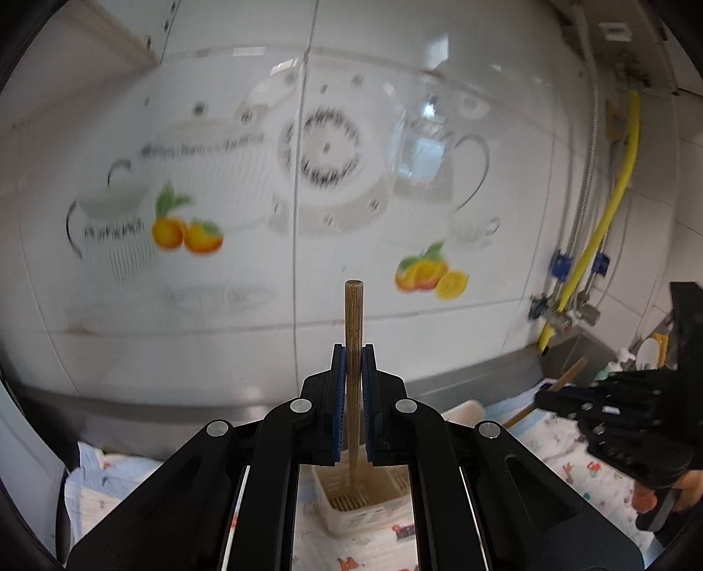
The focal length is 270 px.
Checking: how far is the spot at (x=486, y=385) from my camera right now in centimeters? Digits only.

38.3

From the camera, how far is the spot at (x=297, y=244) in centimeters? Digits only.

22.4

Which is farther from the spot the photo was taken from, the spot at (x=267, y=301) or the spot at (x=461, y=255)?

spot at (x=461, y=255)

